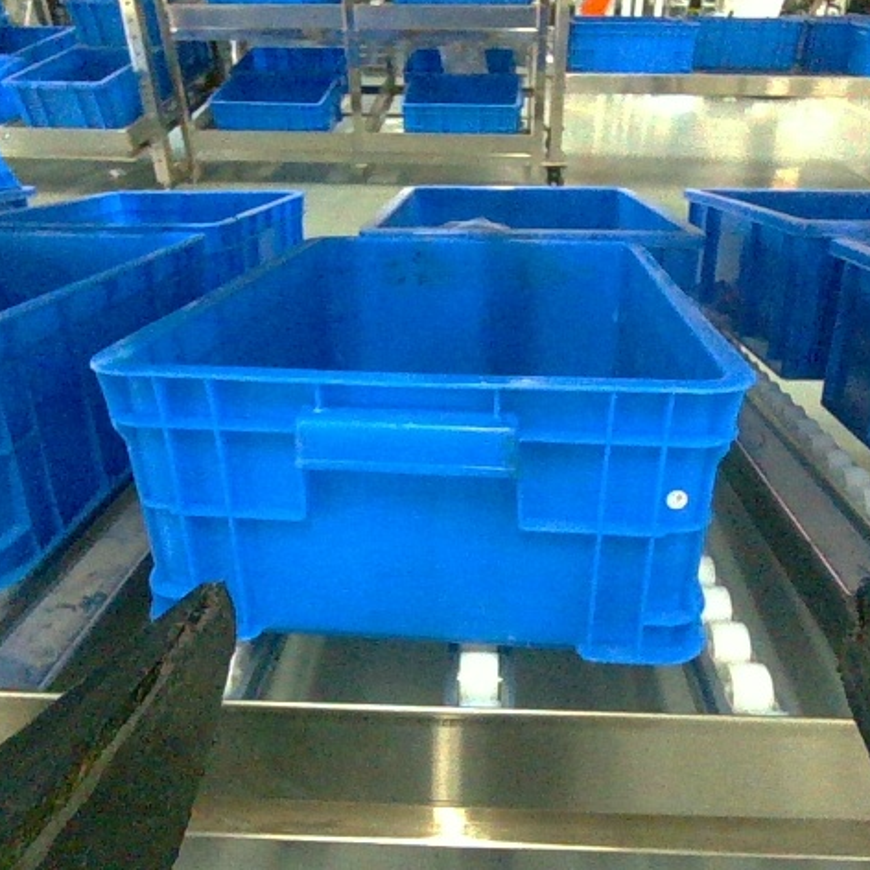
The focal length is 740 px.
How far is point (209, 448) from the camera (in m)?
0.360
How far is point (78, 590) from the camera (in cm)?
42.5
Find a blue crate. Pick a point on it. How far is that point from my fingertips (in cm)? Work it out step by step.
Where the fingertips would meet: at (526, 611), depth ≈ 10.1 cm
Blue crate: at (378, 441), depth ≈ 33.4 cm
Forward = object depth - fingertip depth = 33.4 - 10.1 = 23.3 cm
Right of the fingertips ≈ -4.6 cm
Down from the fingertips ≈ -2.4 cm
Straight-line distance = √(forward² + right² + down²) = √(23.3² + (-4.6)² + (-2.4)²) = 23.9 cm
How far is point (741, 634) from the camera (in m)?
0.426
